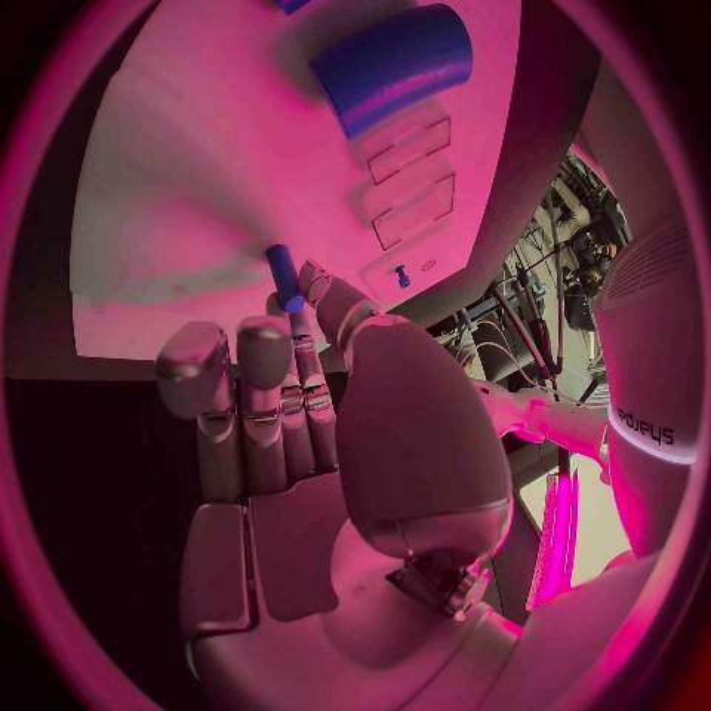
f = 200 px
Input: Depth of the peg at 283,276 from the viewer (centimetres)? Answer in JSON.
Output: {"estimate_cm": 12.1}
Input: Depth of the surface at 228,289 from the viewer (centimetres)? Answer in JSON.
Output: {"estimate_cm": 14.7}
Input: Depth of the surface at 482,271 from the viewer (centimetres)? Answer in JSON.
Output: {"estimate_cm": 38.8}
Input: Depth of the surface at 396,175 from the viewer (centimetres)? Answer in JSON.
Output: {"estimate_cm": 10.3}
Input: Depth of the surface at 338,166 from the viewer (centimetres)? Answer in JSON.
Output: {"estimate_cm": 9.9}
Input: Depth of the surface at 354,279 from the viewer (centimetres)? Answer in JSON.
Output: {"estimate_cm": 21.7}
